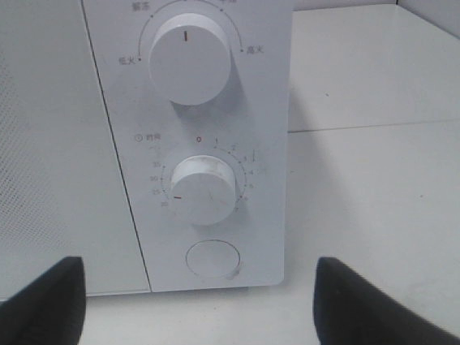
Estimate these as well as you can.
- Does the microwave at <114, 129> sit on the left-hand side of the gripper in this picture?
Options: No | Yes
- Yes
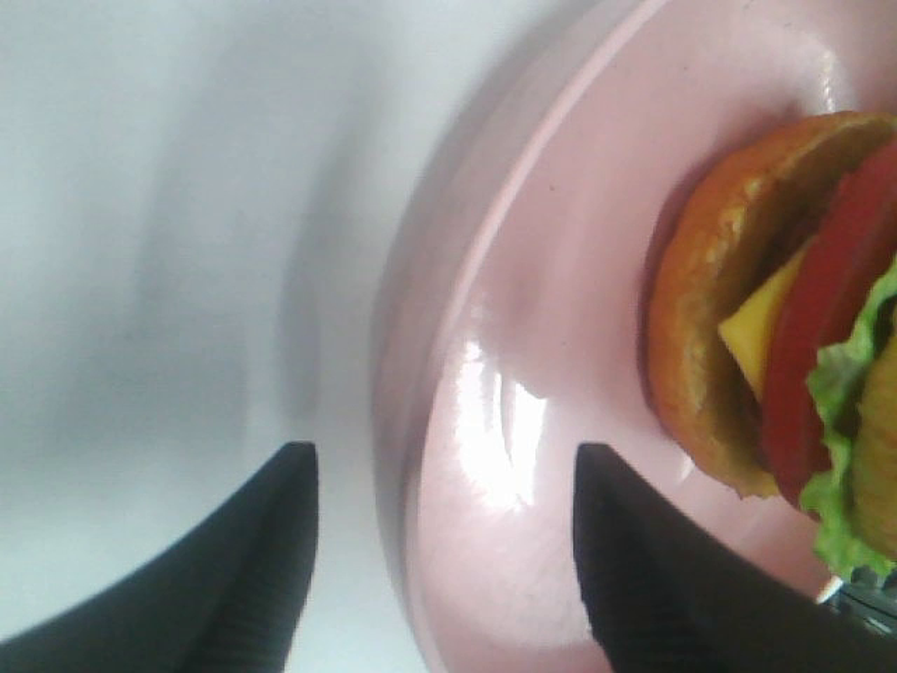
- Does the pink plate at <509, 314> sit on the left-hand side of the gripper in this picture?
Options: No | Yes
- No
